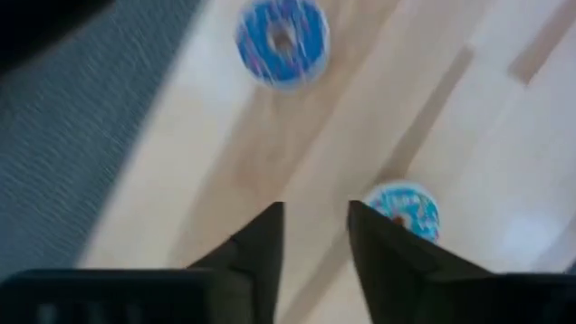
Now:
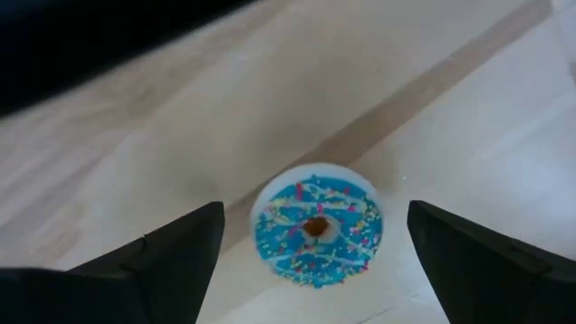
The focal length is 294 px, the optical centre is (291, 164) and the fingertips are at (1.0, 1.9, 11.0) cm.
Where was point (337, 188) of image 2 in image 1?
[398, 195]
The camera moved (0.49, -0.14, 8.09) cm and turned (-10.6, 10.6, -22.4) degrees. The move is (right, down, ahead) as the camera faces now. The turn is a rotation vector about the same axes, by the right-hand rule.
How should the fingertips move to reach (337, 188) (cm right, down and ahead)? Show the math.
Match in image 1: (398, 195)
Lens distortion: small, but the point shifts too little to triangulate reliably
Estimated depth ≈ 9.9 cm
Right of the camera = (x − centre x) × depth / focal length = (337 − 291) × 9.9 / 294 = 1.5 cm
Down from the camera = (y − centre y) × depth / focal length = (188 − 164) × 9.9 / 294 = 0.8 cm
Offset = (right, down, depth) − fingertips = (1.5, 0.8, 9.9) − (1.0, 1.9, 11.0) = (0.5, -1.1, -1.1) cm
Would the fingertips close on that exact spot? maybe
